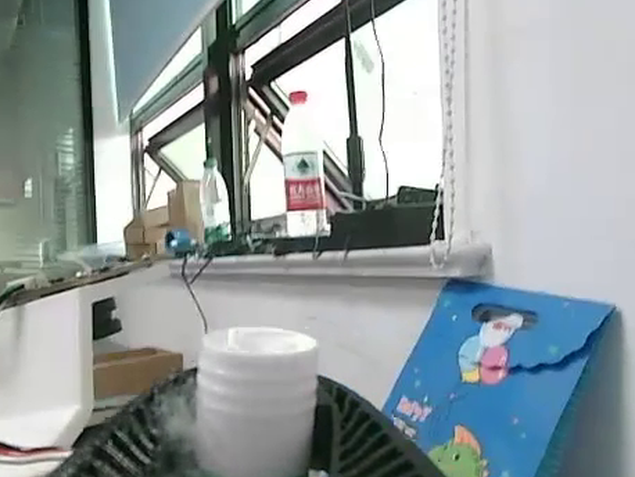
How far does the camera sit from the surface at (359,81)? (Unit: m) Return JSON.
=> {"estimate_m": 1.081}
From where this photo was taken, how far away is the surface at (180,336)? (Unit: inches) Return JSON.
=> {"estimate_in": 56.7}
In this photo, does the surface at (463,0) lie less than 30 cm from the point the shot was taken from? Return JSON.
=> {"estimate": false}
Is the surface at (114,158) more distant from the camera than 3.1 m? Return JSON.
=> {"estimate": false}
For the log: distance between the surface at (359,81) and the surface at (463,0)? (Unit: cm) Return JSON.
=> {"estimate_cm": 43.2}
